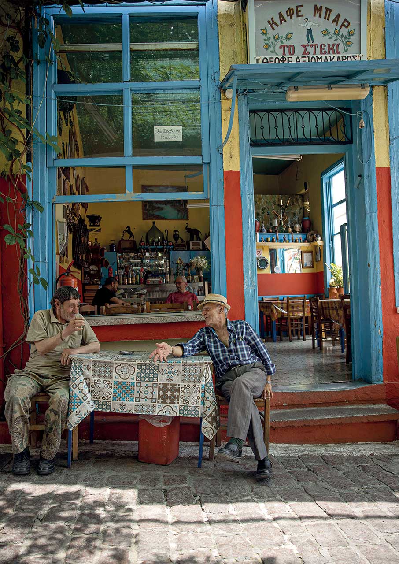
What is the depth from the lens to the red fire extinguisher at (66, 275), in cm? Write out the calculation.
Opposite edges: (72, 260), (72, 287)
Physical span across the view ≈ 30.8 cm
Span in pixels = 287 - 260 = 27 px
Focal length ≈ 490 px
Distance from the camera = focal length × physical span / span in pixels = 490 × 30.8 / 27 = 559.0 cm
